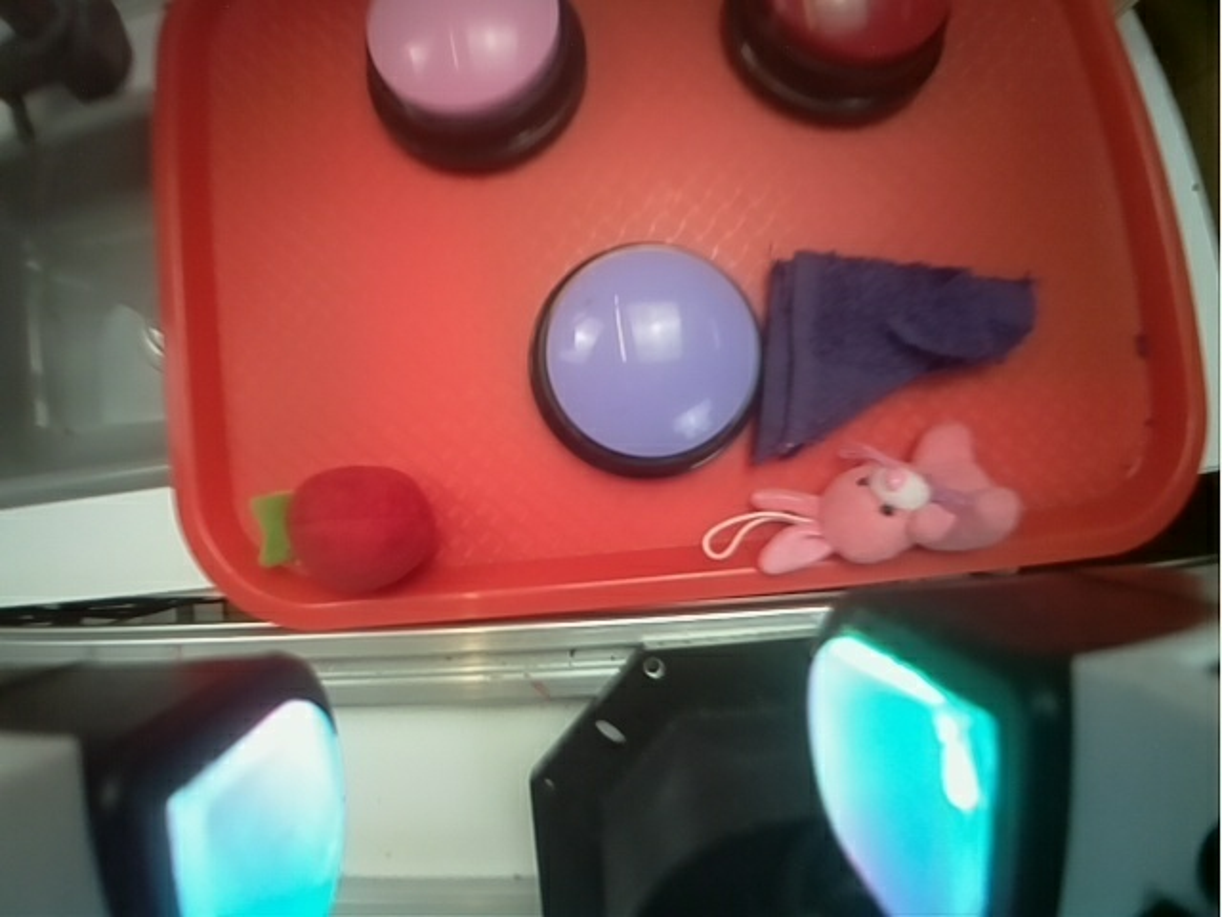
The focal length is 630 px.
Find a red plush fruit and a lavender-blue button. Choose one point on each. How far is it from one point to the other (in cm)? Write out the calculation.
Red plush fruit: pixel (358, 526), depth ≈ 20.2 cm
Lavender-blue button: pixel (646, 335), depth ≈ 20.8 cm
Gap in the image plane ≈ 11.2 cm
Depth gap = 20.8 - 20.2 = 0.6 cm
Total distance = √(gap in the image plane² + depth gap²) = √(11.2² + 0.6²) = 11.2 cm
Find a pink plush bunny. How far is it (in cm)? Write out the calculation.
Pixel: (936, 501)
Opposite edges: (732, 518), (991, 482)
Size in pixels = √((991 - 732)² + (518 - 482)²) = 261 px
Physical size ≈ 9.0 cm
Depth = focal length · physical size / size in pixels = 630 · 9.0 / 261 = 21.7 cm
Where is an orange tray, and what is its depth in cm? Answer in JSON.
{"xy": [354, 291], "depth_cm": 24.4}
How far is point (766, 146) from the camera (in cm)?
24.0
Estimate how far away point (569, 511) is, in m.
0.239
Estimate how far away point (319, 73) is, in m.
0.247
